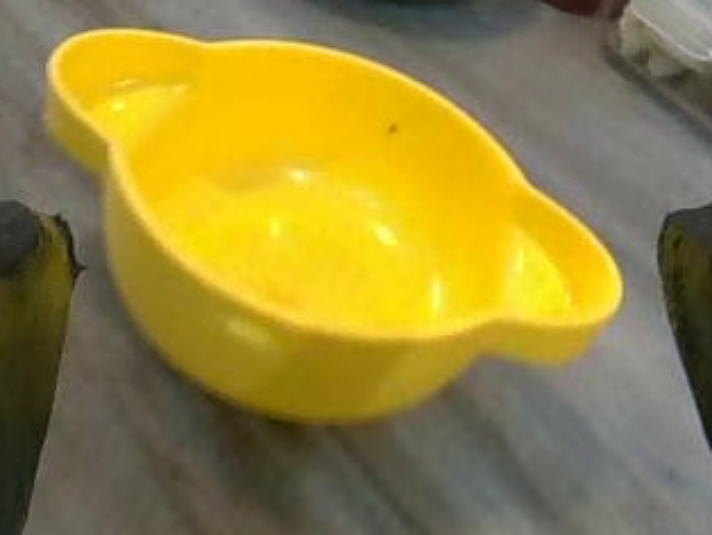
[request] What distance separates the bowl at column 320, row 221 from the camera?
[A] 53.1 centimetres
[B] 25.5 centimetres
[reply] B
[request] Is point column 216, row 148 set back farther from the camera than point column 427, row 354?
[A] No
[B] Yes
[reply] B
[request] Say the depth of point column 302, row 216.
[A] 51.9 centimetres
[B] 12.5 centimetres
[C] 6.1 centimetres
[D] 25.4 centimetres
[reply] D
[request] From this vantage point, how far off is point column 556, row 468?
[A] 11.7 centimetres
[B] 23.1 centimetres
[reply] B
